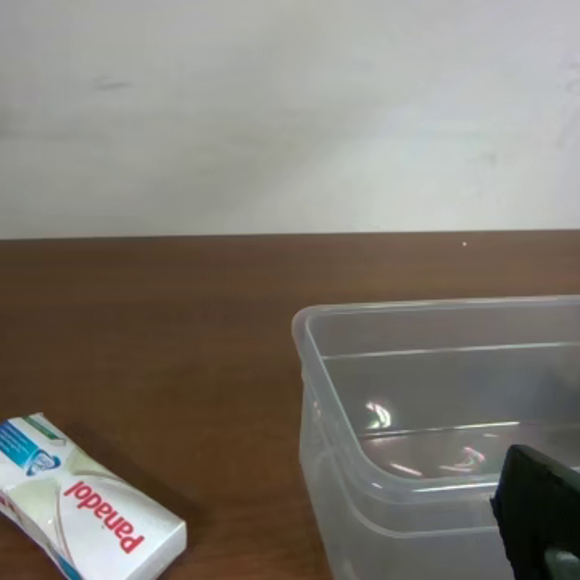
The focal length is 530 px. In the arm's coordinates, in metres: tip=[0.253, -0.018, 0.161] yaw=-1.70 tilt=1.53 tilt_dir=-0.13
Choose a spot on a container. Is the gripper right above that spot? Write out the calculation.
Container: at (447, 379)
Spot straight below the gripper: below the image
Offset right in the image ~ 0.131 m
Offset up in the image ~ 0.194 m
Image right, in the arm's axes = (cos(yaw), sin(yaw)) = (cos(-1.70), sin(-1.70)) = (-0.129, -0.992)
Image up, in the arm's axes = (-sin(yaw), cos(yaw)) = (0.992, -0.129)
Move = offset right * image right + offset up * image up = 0.131 * (-0.129, -0.992) + 0.194 * (0.992, -0.129) = (0.176, -0.155) m
New position = tip + move = (0.253, -0.018) + (0.176, -0.155) = (0.429, -0.173) m
Distance to move = sqrt(0.176**2 + (-0.155)**2) = 0.235 m
Lined up (within 0.02 m)? 0.235 >= 0.02, so no
